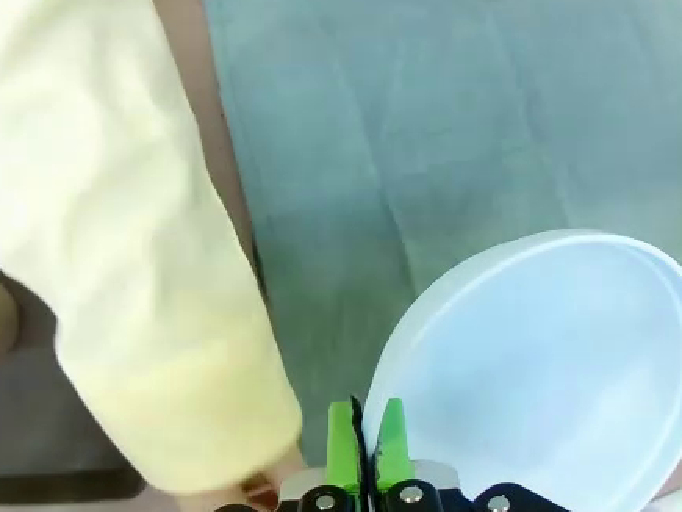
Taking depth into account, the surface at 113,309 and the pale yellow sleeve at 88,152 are 62 mm apart.
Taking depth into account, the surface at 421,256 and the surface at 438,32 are 168 mm apart.
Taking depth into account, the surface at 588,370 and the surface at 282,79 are 293 mm apart.
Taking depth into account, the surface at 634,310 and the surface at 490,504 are 104 mm apart.
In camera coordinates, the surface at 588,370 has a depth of 189 mm.
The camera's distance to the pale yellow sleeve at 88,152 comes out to 203 mm.
